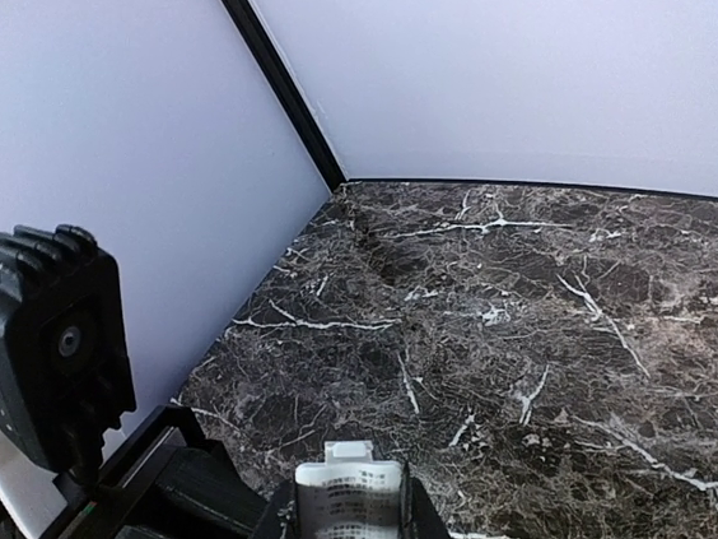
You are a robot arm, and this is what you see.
[request] Less than 300 mm between the lens and the spot at pixel column 145, row 326?
[reply] no
[request] Estimate depth: the white cover at pixel column 349, row 498.
[reply] roughly 87 mm
[request] So how far away from us is the spot at pixel column 436, row 445 in this picture?
[reply] roughly 401 mm
[request] the spot at pixel column 628, row 427 or the spot at pixel column 667, row 472 nearer to camera
[reply] the spot at pixel column 667, row 472
[request] farther from camera: the spot at pixel column 693, row 177 than the spot at pixel column 75, row 293?
[reply] yes
[request] What's the depth of the spot at pixel column 383, row 436 in this frame?
[reply] roughly 432 mm
[request] If you measured straight from the spot at pixel column 628, row 427 to the white cover at pixel column 349, row 498 with a ruler, what would you get?
[reply] roughly 359 mm
[request] Between the spot at pixel column 145, row 326 and the spot at pixel column 75, row 293, how far is it?
[reply] roughly 589 mm
